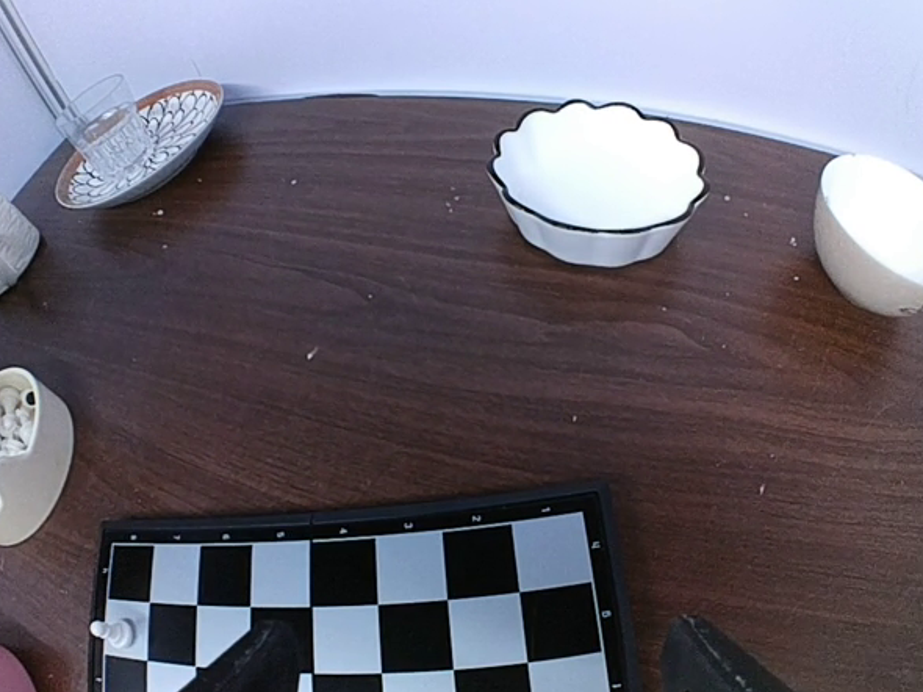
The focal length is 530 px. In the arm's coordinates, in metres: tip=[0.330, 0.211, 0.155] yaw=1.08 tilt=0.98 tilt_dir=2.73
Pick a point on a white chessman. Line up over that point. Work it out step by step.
White chessman: at (118, 633)
Where the gripper would land: (516, 663)
Gap right in the image ~ -0.207 m
Gap up in the image ~ -0.004 m
Image right, in the arm's axes = (cos(yaw), sin(yaw)) = (cos(1.08), sin(1.08)) = (0.471, 0.882)
Image up, in the arm's axes = (-sin(yaw), cos(yaw)) = (-0.882, 0.471)
Move = gap right * image right + gap up * image up = -0.207 * (0.471, 0.882) + (-0.004) * (-0.882, 0.471) = (-0.094, -0.184) m
Goal = tip + move = (0.330, 0.211) + (-0.094, -0.184) = (0.236, 0.027) m
Distance to move = sqrt((-0.094)**2 + (-0.184)**2) = 0.207 m
Already lined up (within 0.02 m)? 0.207 >= 0.02, so no
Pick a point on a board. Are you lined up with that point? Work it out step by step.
Board: at (466, 623)
Where the gripper would land: (516, 663)
Gap right in the image ~ -0.020 m
Gap up in the image ~ 0.019 m
Image right, in the arm's axes = (cos(yaw), sin(yaw)) = (cos(1.08), sin(1.08)) = (0.471, 0.882)
Image up, in the arm's axes = (-sin(yaw), cos(yaw)) = (-0.882, 0.471)
Move = gap right * image right + gap up * image up = -0.020 * (0.471, 0.882) + 0.019 * (-0.882, 0.471) = (-0.026, -0.009) m
Goal = tip + move = (0.330, 0.211) + (-0.026, -0.009) = (0.304, 0.202) m
Distance to move = sqrt((-0.026)**2 + (-0.009)**2) = 0.028 m
Lined up (within 0.02 m)? 0.028 >= 0.02, so no
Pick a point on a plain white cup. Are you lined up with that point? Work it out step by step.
Plain white cup: at (890, 240)
Where the gripper would land: (516, 663)
Gap right in the image ~ 0.282 m
Gap up in the image ~ 0.226 m
Image right, in the arm's axes = (cos(yaw), sin(yaw)) = (cos(1.08), sin(1.08)) = (0.471, 0.882)
Image up, in the arm's axes = (-sin(yaw), cos(yaw)) = (-0.882, 0.471)
Move = gap right * image right + gap up * image up = 0.282 * (0.471, 0.882) + 0.226 * (-0.882, 0.471) = (-0.067, 0.355) m
Goal = tip + move = (0.330, 0.211) + (-0.067, 0.355) = (0.263, 0.566) m
Distance to move = sqrt((-0.067)**2 + 0.355**2) = 0.361 m
Lined up (within 0.02 m)? 0.361 >= 0.02, so no
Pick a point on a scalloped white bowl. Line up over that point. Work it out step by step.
Scalloped white bowl: at (598, 185)
Where the gripper would land: (516, 663)
Gap right in the image ~ 0.072 m
Gap up in the image ~ 0.294 m
Image right, in the arm's axes = (cos(yaw), sin(yaw)) = (cos(1.08), sin(1.08)) = (0.471, 0.882)
Image up, in the arm's axes = (-sin(yaw), cos(yaw)) = (-0.882, 0.471)
Move = gap right * image right + gap up * image up = 0.072 * (0.471, 0.882) + 0.294 * (-0.882, 0.471) = (-0.225, 0.202) m
Goal = tip + move = (0.330, 0.211) + (-0.225, 0.202) = (0.105, 0.413) m
Distance to move = sqrt((-0.225)**2 + 0.202**2) = 0.302 m
Already lined up (within 0.02 m)? 0.302 >= 0.02, so no
